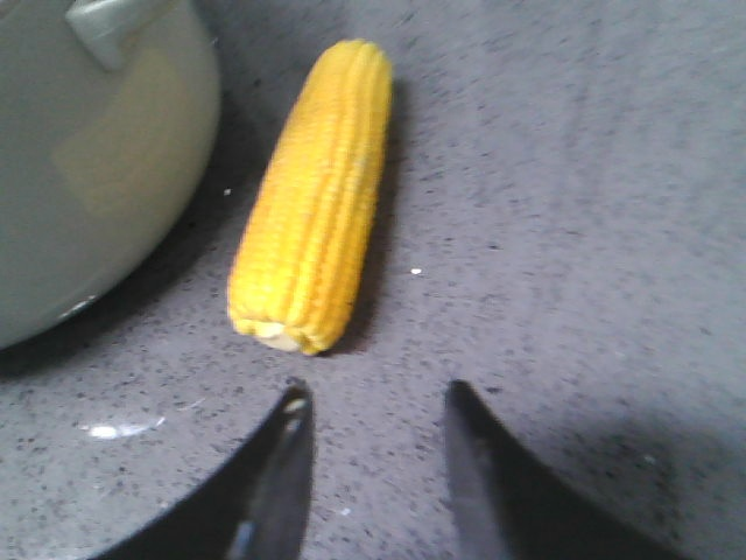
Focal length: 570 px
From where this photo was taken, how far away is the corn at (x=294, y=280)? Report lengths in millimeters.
Approximately 214 millimeters

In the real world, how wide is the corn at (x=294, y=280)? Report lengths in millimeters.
Approximately 48 millimeters

